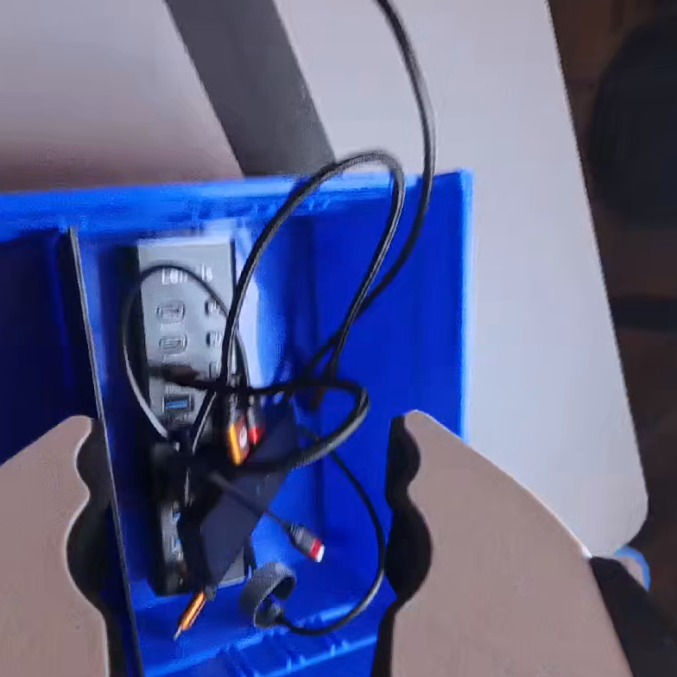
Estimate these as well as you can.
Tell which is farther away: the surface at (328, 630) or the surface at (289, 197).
My answer is the surface at (328, 630).

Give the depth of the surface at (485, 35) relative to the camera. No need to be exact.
Around 40 cm.

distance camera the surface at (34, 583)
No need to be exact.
It's about 8 cm away.

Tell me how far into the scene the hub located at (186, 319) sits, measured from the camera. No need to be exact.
Depth: 31 cm.

